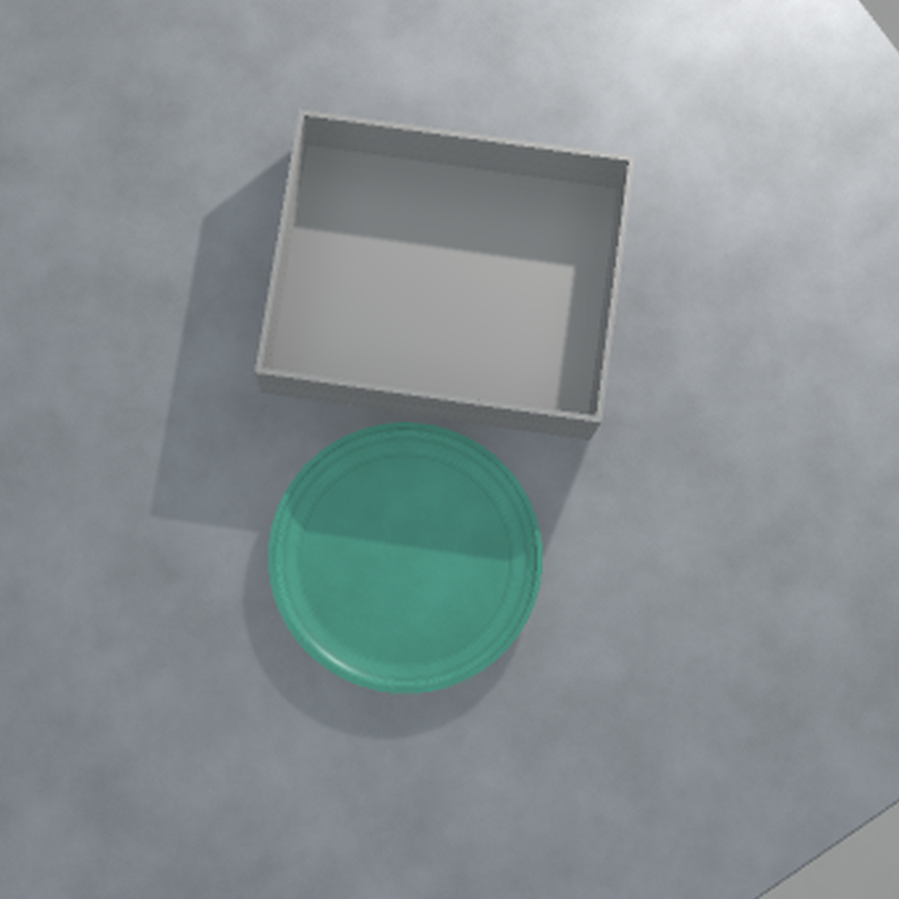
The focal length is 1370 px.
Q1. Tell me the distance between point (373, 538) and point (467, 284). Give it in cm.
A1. 18

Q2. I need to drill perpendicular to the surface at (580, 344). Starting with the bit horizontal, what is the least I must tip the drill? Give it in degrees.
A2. 89

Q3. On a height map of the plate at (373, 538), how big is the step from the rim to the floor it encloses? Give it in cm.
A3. 1

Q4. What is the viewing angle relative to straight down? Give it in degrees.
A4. 14

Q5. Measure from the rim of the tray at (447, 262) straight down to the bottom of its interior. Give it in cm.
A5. 4

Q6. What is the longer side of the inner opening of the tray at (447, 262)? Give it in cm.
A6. 21

